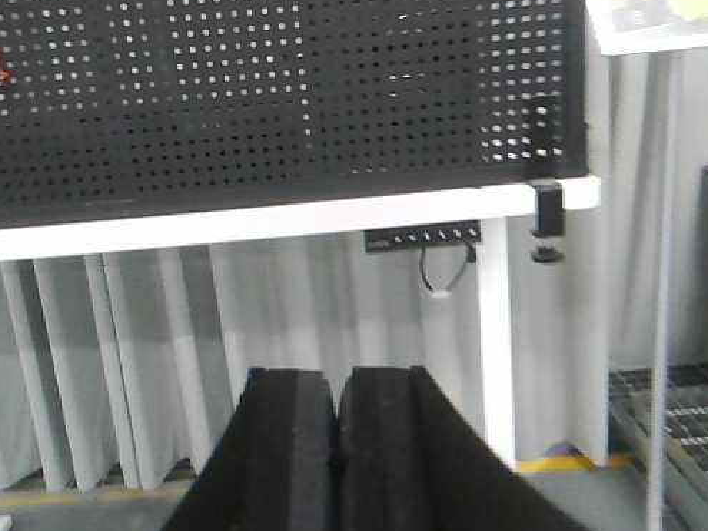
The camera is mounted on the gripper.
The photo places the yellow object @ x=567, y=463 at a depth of 167.5 cm.
